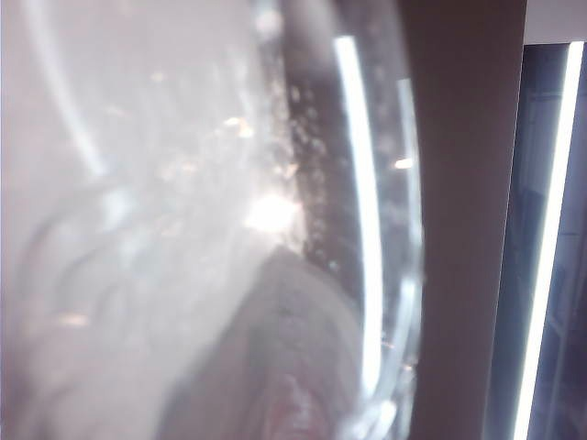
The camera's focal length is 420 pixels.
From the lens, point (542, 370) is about 271.1 centimetres away.
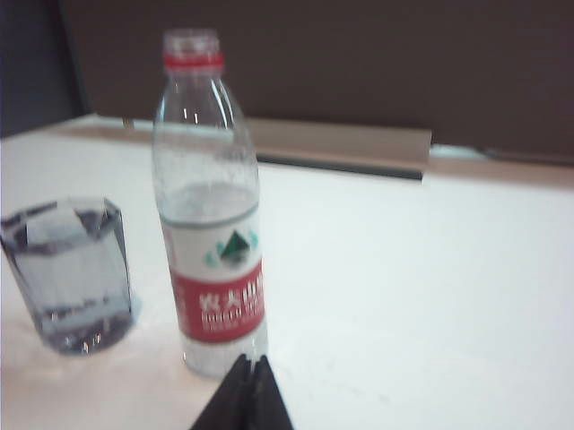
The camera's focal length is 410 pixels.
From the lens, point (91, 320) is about 30.2 centimetres away.
